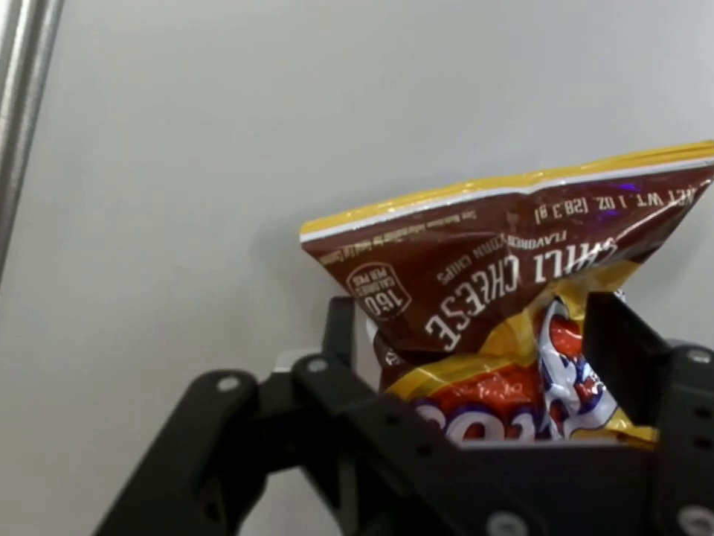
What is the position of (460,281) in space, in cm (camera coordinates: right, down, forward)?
(3.2, 0.4, 16.5)

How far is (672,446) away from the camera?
0.083 meters

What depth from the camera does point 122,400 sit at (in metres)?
0.217

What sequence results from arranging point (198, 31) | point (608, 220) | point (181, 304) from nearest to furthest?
1. point (608, 220)
2. point (198, 31)
3. point (181, 304)

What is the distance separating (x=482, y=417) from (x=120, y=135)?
158mm

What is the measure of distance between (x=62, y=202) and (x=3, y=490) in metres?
0.123

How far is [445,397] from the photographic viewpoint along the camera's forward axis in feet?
0.584

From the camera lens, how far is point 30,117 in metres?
0.194

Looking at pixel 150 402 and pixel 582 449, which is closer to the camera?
pixel 582 449

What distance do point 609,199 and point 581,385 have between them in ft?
0.210

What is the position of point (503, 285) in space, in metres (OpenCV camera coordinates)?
(0.043, 0.005, 0.158)

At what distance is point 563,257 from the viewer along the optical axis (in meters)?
0.152

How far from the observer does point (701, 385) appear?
0.350 ft

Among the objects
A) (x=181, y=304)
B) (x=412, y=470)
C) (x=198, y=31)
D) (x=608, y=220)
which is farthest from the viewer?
(x=181, y=304)

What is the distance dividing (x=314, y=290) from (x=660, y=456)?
140mm

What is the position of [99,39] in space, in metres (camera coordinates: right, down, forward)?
(-0.088, -0.078, 0.188)

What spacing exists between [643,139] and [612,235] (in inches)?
2.40

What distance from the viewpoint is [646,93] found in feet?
0.613

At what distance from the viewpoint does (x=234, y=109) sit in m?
0.191

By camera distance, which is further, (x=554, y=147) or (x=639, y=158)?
(x=554, y=147)

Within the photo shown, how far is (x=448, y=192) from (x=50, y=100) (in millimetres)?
142

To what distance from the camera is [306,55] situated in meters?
0.187

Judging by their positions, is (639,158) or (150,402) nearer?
(639,158)
